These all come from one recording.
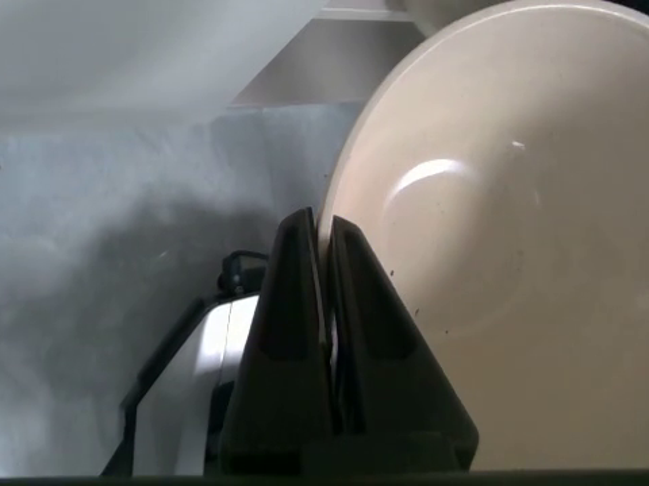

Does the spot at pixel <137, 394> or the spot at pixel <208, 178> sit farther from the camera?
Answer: The spot at pixel <208, 178>
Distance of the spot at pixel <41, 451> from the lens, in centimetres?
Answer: 64.5 centimeters
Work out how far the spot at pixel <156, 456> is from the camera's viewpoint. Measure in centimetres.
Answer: 50.0 centimeters
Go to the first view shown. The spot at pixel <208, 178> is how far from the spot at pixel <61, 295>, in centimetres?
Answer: 29.7 centimeters
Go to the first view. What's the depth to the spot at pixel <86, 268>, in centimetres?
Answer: 65.3 centimeters
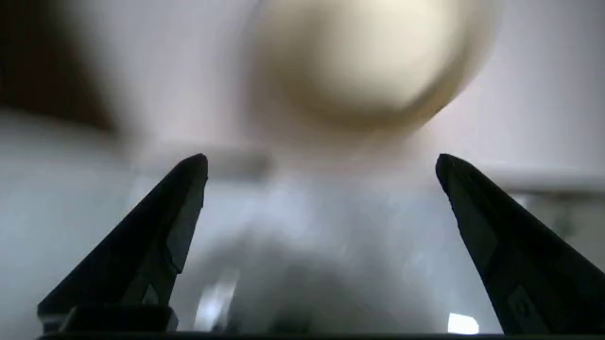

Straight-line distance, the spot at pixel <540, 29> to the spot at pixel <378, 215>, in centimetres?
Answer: 45.9 centimeters
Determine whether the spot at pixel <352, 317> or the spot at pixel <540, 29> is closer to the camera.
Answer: The spot at pixel <540, 29>
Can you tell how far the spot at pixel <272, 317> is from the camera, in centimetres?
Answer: 66.7 centimeters
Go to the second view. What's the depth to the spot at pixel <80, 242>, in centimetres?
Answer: 68.8 centimeters
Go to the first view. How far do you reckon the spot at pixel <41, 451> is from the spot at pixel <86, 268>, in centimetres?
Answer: 30.0 centimeters
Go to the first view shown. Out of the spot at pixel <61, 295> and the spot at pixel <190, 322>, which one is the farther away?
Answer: The spot at pixel <61, 295>
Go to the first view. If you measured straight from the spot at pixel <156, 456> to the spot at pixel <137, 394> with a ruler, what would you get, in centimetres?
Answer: 7.6 centimeters
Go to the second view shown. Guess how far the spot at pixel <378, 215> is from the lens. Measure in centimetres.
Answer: 61.5 centimeters
